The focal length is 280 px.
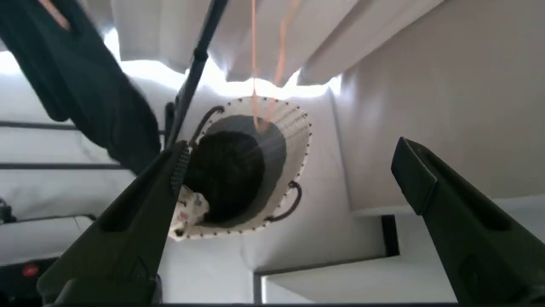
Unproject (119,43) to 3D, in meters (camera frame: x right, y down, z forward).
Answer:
(-0.538, -0.390, 0.980)

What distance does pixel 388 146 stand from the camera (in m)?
1.241

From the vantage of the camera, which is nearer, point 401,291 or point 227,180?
point 401,291

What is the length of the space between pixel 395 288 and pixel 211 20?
93.8 centimetres

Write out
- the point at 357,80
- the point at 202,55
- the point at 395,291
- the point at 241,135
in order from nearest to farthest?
the point at 202,55, the point at 395,291, the point at 241,135, the point at 357,80

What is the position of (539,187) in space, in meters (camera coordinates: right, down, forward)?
(0.790, 0.100, 0.799)

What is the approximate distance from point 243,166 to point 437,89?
0.829m

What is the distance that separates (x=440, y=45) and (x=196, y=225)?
1.093 metres

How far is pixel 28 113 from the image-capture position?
929 millimetres

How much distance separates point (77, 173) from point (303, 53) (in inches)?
38.09

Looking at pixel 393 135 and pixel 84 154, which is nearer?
pixel 84 154

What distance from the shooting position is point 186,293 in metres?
1.012

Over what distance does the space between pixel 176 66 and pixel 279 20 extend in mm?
459

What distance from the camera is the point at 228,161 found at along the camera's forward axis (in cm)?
117.2

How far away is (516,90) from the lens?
85.0 centimetres

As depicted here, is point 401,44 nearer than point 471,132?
No

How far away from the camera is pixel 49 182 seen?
91.5 centimetres

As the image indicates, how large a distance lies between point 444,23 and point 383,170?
628 mm

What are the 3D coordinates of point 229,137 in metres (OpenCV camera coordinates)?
(-0.162, -0.062, 1.106)

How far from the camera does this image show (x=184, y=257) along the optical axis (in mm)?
1038

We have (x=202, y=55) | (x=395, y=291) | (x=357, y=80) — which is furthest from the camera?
(x=357, y=80)

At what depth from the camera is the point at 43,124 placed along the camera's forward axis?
93.8cm

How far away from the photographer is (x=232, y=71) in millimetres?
1232
